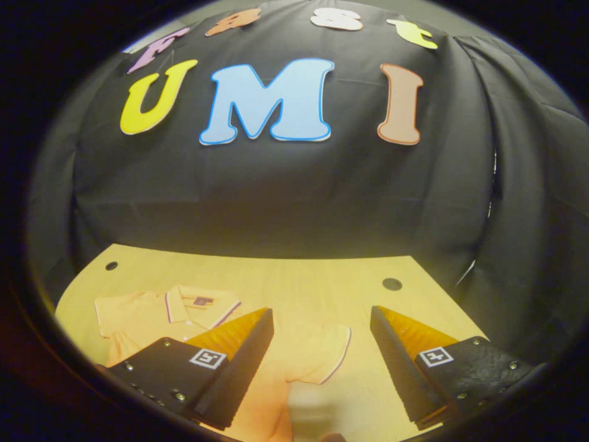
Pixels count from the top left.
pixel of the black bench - not in frame
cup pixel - not in this picture
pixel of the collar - 201,304
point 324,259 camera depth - 21 inches
